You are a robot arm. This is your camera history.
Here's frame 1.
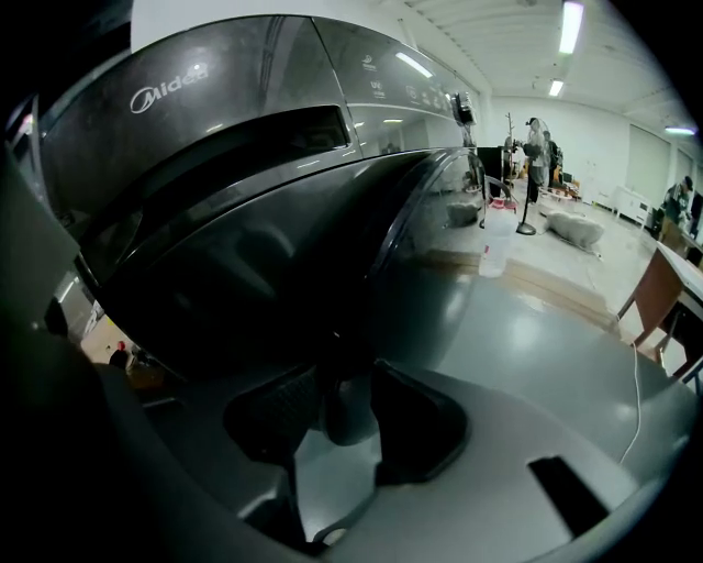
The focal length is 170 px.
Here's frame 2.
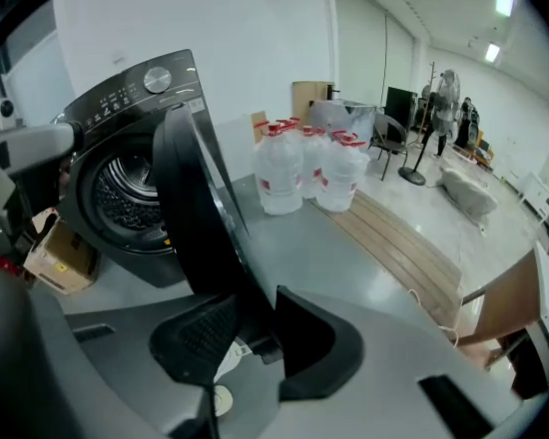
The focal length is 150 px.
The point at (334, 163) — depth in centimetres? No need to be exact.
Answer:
Maybe 86 centimeters.
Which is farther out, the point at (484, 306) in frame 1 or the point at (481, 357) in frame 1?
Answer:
The point at (484, 306) in frame 1, it's more distant.
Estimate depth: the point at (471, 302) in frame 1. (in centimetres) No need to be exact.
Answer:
The point at (471, 302) in frame 1 sits about 77 centimeters away.
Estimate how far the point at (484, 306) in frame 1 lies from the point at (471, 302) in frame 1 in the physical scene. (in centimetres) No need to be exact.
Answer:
Roughly 7 centimeters.
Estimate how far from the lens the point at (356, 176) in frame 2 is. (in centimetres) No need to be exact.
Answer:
That's 86 centimeters.
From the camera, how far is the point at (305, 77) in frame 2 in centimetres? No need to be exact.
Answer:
The point at (305, 77) in frame 2 sits about 117 centimeters away.
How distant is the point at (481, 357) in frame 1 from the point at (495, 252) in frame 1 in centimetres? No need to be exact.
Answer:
About 71 centimeters apart.
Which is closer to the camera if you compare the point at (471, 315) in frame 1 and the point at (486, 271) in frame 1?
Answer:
The point at (471, 315) in frame 1.
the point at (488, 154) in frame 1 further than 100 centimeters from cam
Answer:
yes
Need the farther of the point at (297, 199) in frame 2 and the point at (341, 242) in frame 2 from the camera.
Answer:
The farther one is the point at (297, 199) in frame 2.
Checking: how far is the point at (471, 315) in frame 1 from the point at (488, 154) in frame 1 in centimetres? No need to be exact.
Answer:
I get 281 centimeters.
